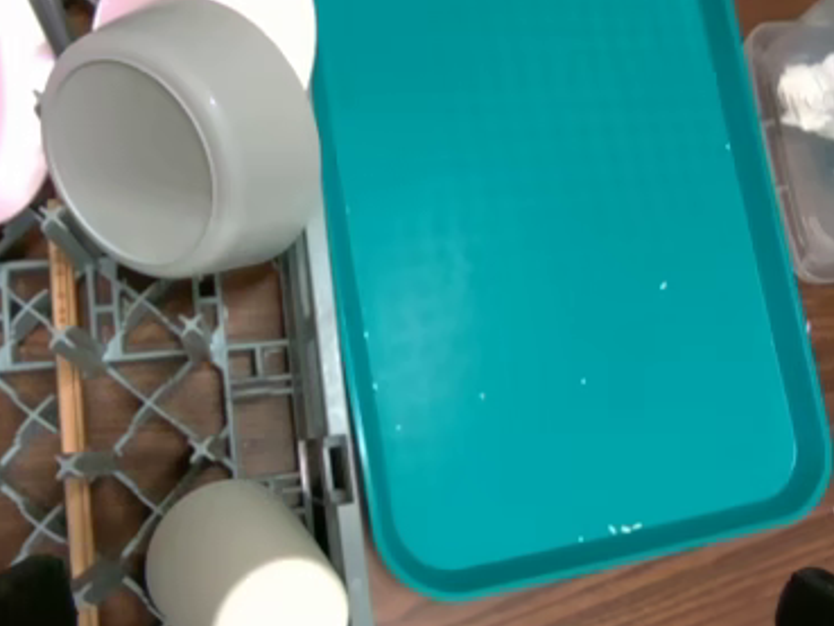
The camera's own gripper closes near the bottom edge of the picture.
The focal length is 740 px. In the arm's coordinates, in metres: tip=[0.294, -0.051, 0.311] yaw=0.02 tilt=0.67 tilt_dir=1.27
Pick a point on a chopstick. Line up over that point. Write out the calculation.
Chopstick: at (62, 274)
Where the gripper would land: (288, 501)
Offset right in the picture ≈ -0.113 m
Offset up in the picture ≈ 0.107 m
Picture right, in the arm's axes = (cos(yaw), sin(yaw)) = (cos(0.02), sin(0.02)) = (1.000, 0.020)
Picture up, in the arm's axes = (-sin(yaw), cos(yaw)) = (-0.020, 1.000)
Move = offset right · picture right + offset up · picture up = -0.113 · (1.000, 0.020) + 0.107 · (-0.020, 1.000) = (-0.115, 0.105) m
New position = tip + move = (0.294, -0.051) + (-0.115, 0.105) = (0.179, 0.054) m
Length of the move = √((-0.115)² + 0.105²) = 0.156 m
Lined up before the move (within 0.02 m)? 0.156 ≥ 0.02, so no
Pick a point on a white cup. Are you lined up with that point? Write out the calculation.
White cup: at (249, 593)
Where the gripper would land: (288, 501)
Offset right in the picture ≈ -0.017 m
Offset up in the picture ≈ -0.032 m
Picture right, in the arm's axes = (cos(yaw), sin(yaw)) = (cos(0.02), sin(0.02)) = (1.000, 0.020)
Picture up, in the arm's axes = (-sin(yaw), cos(yaw)) = (-0.020, 1.000)
Move = offset right · picture right + offset up · picture up = -0.017 · (1.000, 0.020) + (-0.032) · (-0.020, 1.000) = (-0.016, -0.032) m
New position = tip + move = (0.294, -0.051) + (-0.016, -0.032) = (0.278, -0.083) m
Length of the move = √((-0.016)² + (-0.032)²) = 0.036 m
Lined up (within 0.02 m)? 0.036 ≥ 0.02, so no
